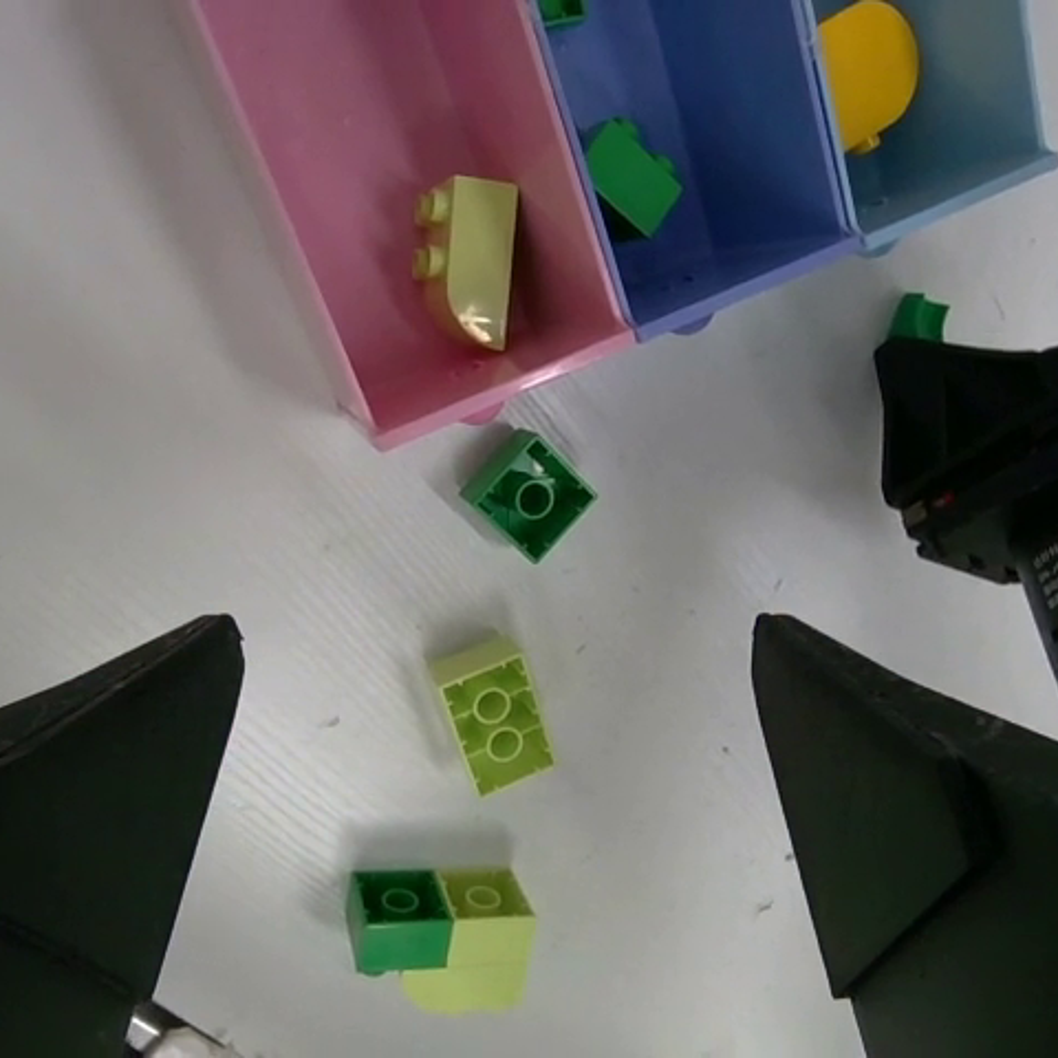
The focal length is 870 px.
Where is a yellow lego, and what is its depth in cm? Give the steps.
Pixel: (466, 219)
Endpoints: (457, 335), (469, 177)
Size in the image = sqrt((469 - 457)^2 + (335 - 177)^2) = 158 px
Actual size ≈ 4.4 cm
Distance from the camera = focal length * actual size / size in the image = 870 * 4.4 / 158 = 24.2 cm
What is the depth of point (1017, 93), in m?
0.26
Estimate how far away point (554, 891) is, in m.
0.35
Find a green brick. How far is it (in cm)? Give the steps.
Pixel: (397, 909)
Endpoints: (349, 922), (452, 922)
Size in the image = 452 - 349 = 103 px
Actual size ≈ 3.7 cm
Distance from the camera = focal length * actual size / size in the image = 870 * 3.7 / 103 = 31.3 cm
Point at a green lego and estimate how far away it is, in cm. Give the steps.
Pixel: (525, 490)
Endpoints: (492, 459), (567, 528)
Size in the image = sqrt((567 - 492)^2 + (528 - 459)^2) = 102 px
Actual size ≈ 3.5 cm
Distance from the camera = focal length * actual size / size in the image = 870 * 3.5 / 102 = 29.9 cm
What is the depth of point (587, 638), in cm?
32.8
